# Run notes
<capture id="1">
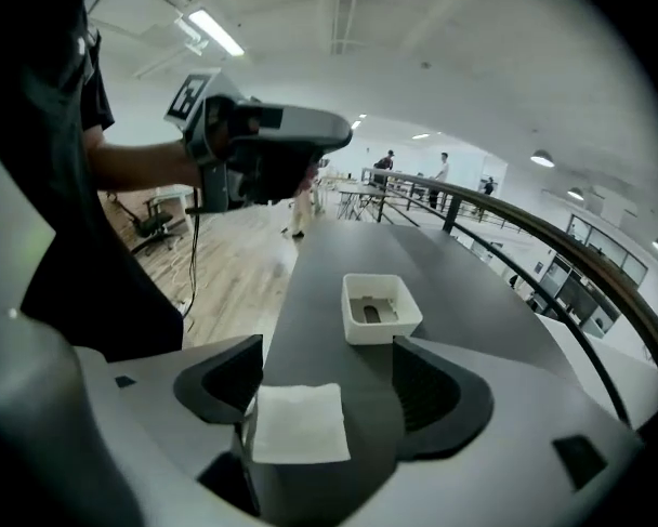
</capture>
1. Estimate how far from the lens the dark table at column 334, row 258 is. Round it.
0.54 metres
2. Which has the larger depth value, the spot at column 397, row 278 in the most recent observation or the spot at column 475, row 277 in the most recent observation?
the spot at column 475, row 277 in the most recent observation
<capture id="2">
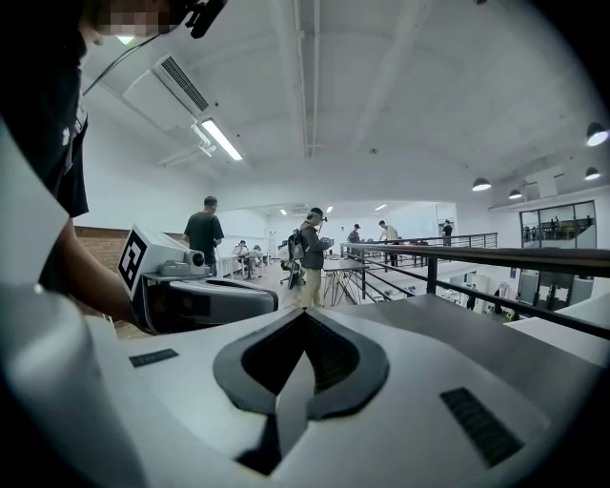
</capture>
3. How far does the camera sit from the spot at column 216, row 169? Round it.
3.41 metres
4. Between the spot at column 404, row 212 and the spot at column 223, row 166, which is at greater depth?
the spot at column 404, row 212
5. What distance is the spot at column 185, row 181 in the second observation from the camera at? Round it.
2.82 metres
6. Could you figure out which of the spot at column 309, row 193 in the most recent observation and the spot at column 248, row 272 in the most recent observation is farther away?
the spot at column 248, row 272 in the most recent observation
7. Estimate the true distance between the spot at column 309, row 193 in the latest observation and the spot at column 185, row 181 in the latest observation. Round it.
3.18 metres
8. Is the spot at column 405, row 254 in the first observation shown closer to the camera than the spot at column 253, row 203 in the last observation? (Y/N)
Y
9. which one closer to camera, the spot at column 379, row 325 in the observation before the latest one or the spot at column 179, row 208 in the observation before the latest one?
the spot at column 379, row 325 in the observation before the latest one
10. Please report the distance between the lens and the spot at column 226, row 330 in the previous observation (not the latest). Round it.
1.09 metres
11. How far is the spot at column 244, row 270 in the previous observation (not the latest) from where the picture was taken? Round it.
1.73 metres
